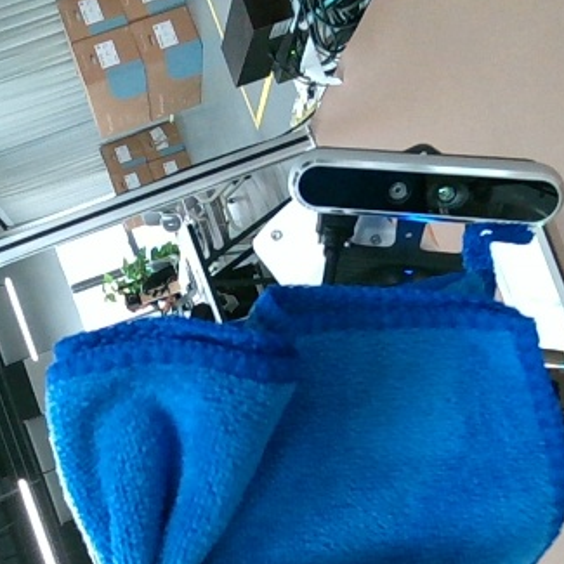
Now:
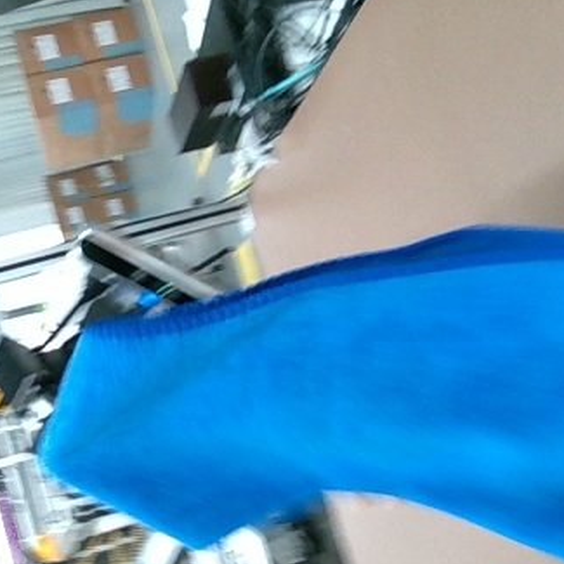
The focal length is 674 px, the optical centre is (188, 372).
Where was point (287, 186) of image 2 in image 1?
[355, 106]
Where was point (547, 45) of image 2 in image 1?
out of view
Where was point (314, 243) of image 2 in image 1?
hidden
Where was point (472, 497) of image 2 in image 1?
moved
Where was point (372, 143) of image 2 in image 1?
[451, 35]
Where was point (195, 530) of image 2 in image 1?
moved
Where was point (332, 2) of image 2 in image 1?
out of view
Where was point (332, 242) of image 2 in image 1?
hidden
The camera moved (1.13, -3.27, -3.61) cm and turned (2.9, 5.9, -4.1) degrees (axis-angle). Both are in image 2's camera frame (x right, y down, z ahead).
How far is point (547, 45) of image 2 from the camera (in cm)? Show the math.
In image 1: out of view, so can't triangulate
Depth by eye ≈ 50.0 cm
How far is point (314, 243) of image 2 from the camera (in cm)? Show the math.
In image 1: hidden, so can't triangulate
Depth by eye ≈ 100.7 cm
